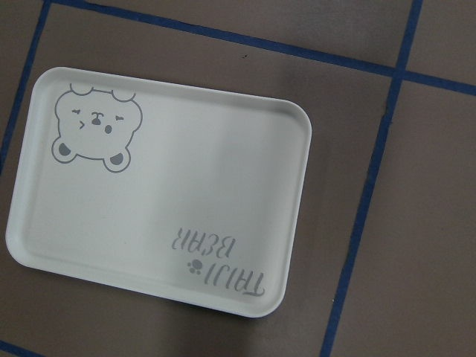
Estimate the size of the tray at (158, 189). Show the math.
Real span ≈ 30.9 cm
Edges: (18, 167), (296, 213)
Span in the image = √((296 − 18)² + (213 − 167)²) = 282 px
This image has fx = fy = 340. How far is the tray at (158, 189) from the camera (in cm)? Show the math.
Distance = focal length × real span / span in the image = 340 × 30.9 / 282 = 37.3 cm
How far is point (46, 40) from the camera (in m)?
0.40
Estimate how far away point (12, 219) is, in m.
0.38
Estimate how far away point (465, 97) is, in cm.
34.4
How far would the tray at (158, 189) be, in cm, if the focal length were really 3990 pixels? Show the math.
Distance = focal length × real span / span in the image = 3990 × 30.9 / 282 = 437.2 cm
